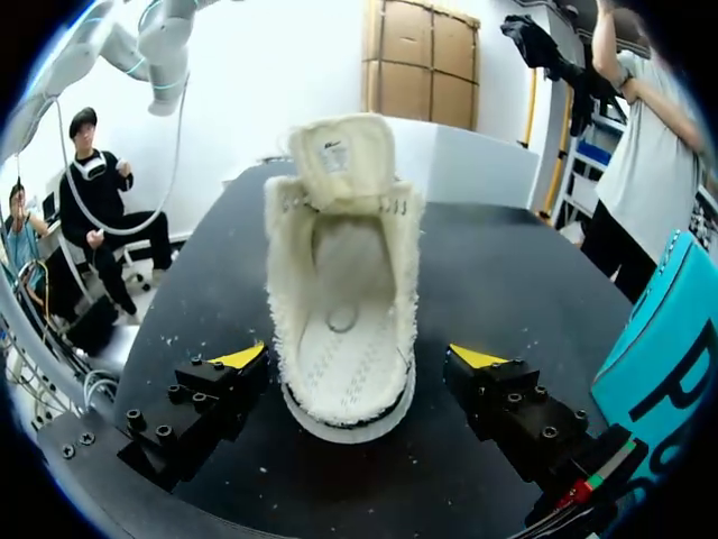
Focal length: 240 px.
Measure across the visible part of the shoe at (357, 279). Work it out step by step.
Physical size ≈ 8.0 cm
Edges: (267, 279), (416, 279)
Apparent size = 416 − 267 = 149 px
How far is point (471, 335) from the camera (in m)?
0.170
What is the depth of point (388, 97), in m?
1.142
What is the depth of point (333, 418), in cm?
8.0
